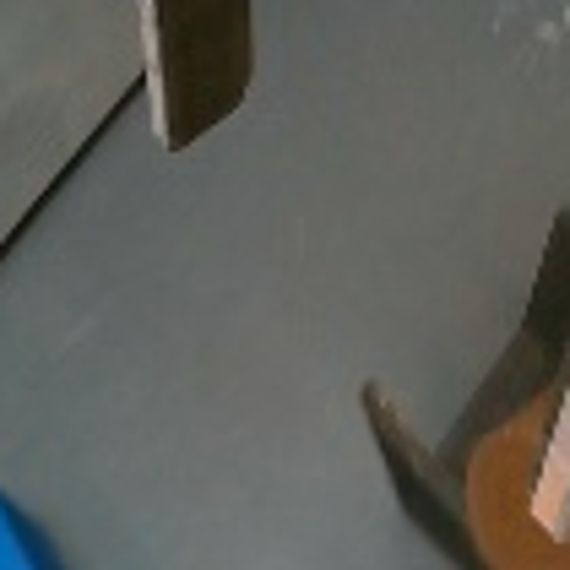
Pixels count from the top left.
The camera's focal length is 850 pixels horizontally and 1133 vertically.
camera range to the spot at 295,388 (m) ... 0.382
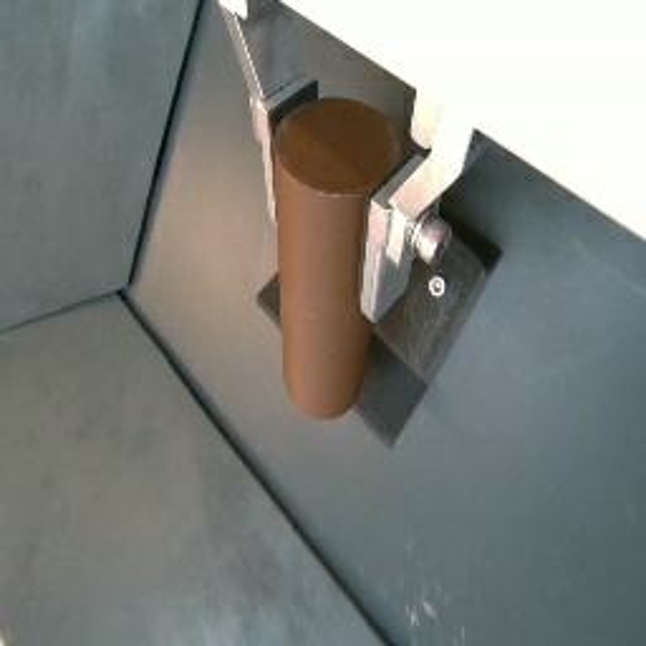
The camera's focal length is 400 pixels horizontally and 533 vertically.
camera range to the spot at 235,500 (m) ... 0.337
